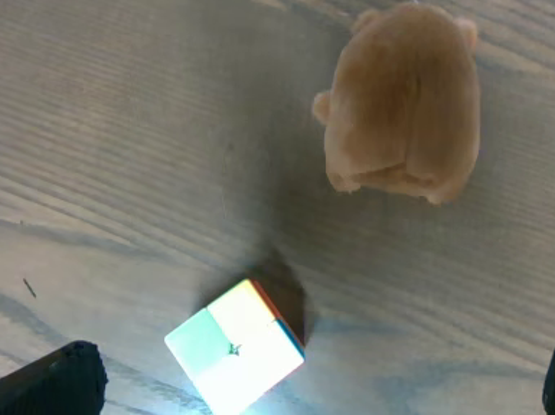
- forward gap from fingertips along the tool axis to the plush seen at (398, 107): 0.154 meters.
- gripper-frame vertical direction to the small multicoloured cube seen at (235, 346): Down.
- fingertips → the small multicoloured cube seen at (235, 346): 0.139 meters.
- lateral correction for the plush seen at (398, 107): Right.
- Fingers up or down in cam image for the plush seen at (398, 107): Up.
